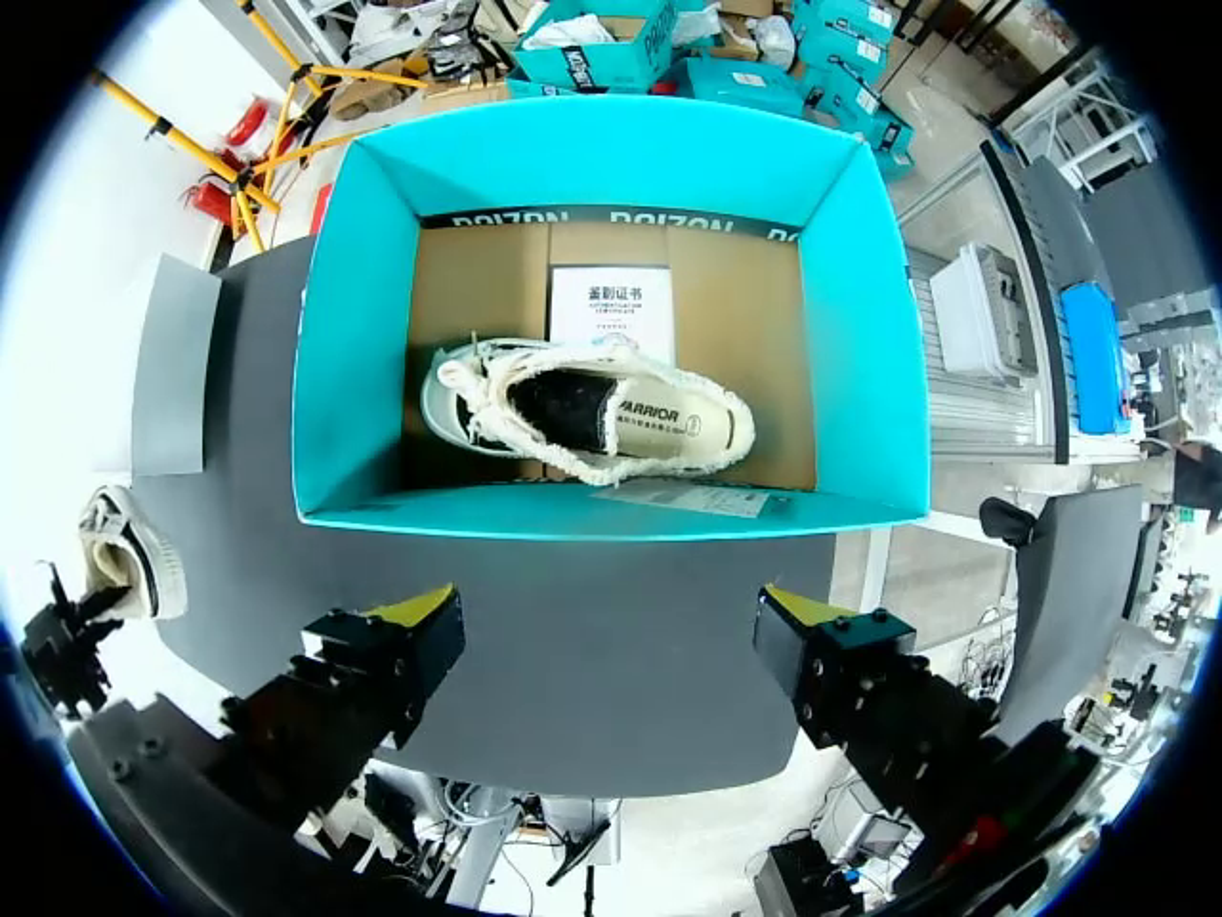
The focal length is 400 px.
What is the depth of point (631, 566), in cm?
34.8
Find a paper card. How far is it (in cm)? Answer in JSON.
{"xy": [611, 304], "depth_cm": 34.4}
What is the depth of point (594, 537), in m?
0.192
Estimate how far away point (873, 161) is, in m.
0.195
